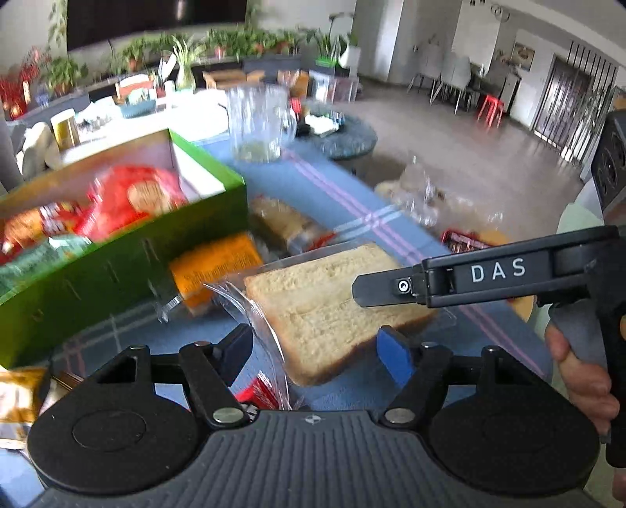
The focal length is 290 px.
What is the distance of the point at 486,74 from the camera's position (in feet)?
11.31

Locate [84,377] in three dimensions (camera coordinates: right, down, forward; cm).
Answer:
(-16.9, 8.4, 15.6)

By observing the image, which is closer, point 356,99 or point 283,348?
point 283,348

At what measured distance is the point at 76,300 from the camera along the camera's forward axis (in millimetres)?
159

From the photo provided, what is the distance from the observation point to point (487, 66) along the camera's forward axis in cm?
342.4

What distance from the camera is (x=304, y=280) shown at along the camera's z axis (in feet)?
0.53

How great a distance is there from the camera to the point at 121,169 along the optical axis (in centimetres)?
24.9

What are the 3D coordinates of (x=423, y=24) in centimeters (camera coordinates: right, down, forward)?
(163.0, -355.5, 304.0)

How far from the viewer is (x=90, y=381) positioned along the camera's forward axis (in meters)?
0.06

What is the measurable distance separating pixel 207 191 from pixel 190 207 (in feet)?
0.28

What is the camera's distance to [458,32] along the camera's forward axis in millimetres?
3419

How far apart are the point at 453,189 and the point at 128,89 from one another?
184.6 centimetres

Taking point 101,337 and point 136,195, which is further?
point 136,195

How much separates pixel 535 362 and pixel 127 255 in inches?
13.56

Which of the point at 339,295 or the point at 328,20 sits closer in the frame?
the point at 339,295

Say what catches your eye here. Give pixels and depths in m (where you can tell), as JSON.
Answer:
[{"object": "cracker pack", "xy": [286, 227], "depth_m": 0.264}, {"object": "yellow snack bag", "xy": [20, 403]}, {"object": "blue tablecloth", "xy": [313, 184], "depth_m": 0.359}, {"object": "orange pack", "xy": [215, 270], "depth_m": 0.202}, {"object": "green box", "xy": [129, 250], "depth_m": 0.176}, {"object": "wrapped bread slice", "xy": [329, 309], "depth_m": 0.151}]

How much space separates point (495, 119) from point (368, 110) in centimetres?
254.9

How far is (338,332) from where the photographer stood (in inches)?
5.61
